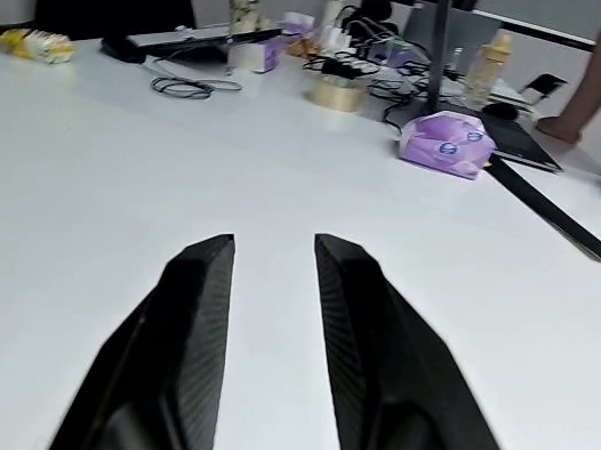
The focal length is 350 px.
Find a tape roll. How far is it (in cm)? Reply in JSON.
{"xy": [335, 93], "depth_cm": 68.9}
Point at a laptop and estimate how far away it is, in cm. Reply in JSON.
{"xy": [518, 146], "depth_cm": 69.0}
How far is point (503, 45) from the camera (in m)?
0.901
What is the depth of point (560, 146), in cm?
81.9
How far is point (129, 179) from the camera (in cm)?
35.3
